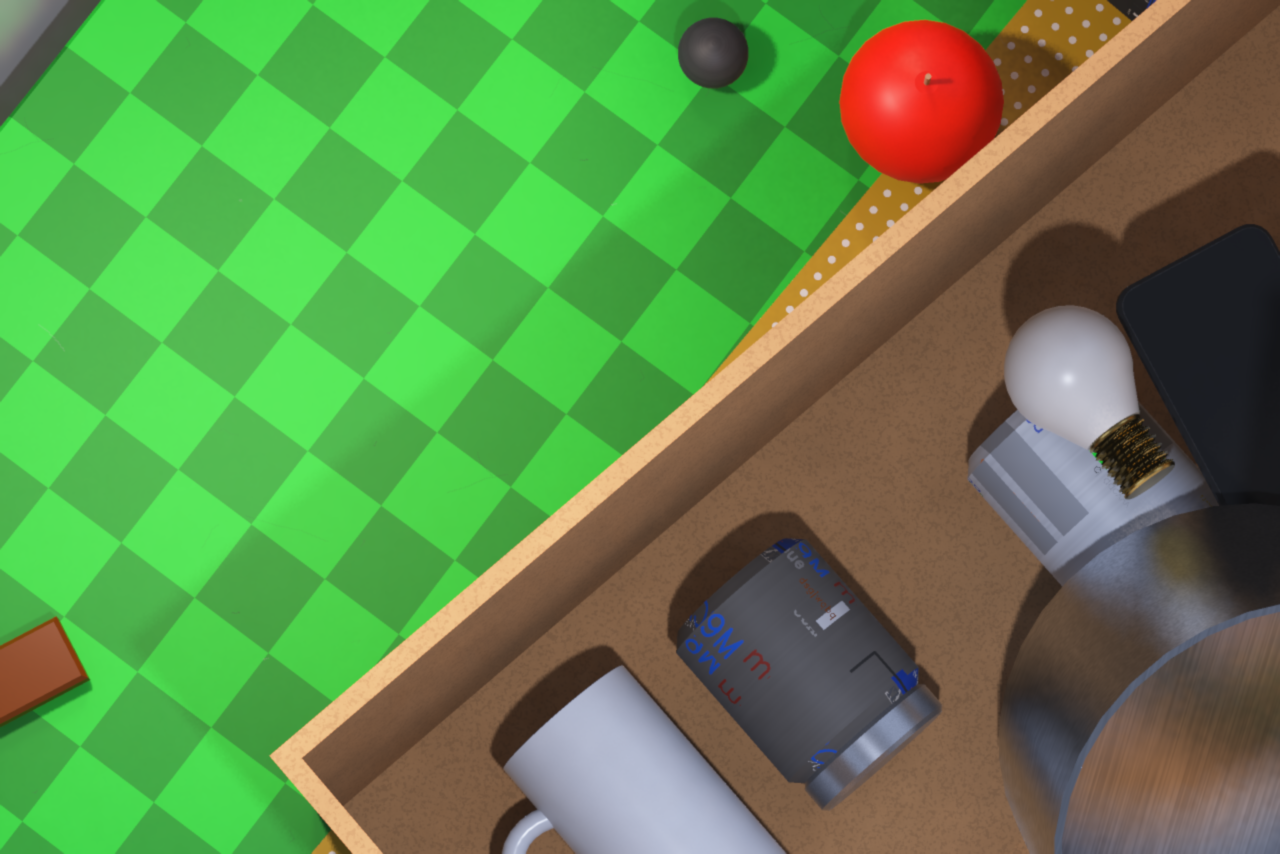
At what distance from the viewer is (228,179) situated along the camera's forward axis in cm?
183.7

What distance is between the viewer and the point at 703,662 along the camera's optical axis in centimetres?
174.3

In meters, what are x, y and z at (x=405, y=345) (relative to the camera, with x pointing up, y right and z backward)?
(0.035, -0.102, -1.825)

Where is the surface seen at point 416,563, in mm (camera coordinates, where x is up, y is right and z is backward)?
(-59, -96, -1808)

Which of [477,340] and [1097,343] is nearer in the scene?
[1097,343]

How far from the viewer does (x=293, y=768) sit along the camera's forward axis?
1572mm

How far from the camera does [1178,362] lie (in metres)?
1.73

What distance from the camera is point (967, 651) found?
179.8 centimetres

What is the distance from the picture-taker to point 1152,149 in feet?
6.03

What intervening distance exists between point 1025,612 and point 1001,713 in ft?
0.29

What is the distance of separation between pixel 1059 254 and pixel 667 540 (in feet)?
0.70

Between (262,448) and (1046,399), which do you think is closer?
(1046,399)

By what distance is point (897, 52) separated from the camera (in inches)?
70.24

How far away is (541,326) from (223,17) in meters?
0.20

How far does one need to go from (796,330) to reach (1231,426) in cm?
22.7

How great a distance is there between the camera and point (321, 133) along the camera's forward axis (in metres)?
1.84
